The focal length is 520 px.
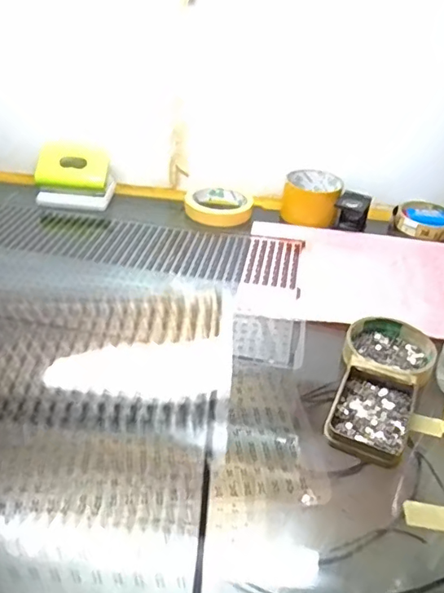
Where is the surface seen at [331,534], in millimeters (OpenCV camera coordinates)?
(106, 232, 510)

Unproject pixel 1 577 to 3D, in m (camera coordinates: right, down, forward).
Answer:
(-0.158, 0.201, 0.373)

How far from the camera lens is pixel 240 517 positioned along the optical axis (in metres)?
0.350

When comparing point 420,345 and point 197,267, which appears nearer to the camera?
point 420,345

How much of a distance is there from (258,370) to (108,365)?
0.709ft

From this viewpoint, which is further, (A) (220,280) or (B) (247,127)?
(B) (247,127)

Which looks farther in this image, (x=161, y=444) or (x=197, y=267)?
(x=197, y=267)

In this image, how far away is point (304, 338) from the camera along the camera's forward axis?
49.8 centimetres

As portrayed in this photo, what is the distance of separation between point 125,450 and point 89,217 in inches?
15.55

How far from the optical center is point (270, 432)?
411 mm

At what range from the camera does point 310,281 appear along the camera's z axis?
0.581 meters

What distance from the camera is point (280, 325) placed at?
51.7cm

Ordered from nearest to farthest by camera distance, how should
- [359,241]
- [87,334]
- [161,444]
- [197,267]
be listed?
1. [161,444]
2. [87,334]
3. [197,267]
4. [359,241]

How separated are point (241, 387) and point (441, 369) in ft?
0.611

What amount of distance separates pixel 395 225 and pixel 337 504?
0.376 metres

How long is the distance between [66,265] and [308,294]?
10.67 inches

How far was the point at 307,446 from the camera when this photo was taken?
41.1 centimetres

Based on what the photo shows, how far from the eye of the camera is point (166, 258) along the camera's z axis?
605mm

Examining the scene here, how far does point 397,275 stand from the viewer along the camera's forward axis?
622 mm

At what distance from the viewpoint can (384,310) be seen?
554mm

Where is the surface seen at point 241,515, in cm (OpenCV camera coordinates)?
(1.3, 14.7, 35.1)

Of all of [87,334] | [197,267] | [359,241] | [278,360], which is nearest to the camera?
[278,360]

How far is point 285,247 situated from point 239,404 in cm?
26.3
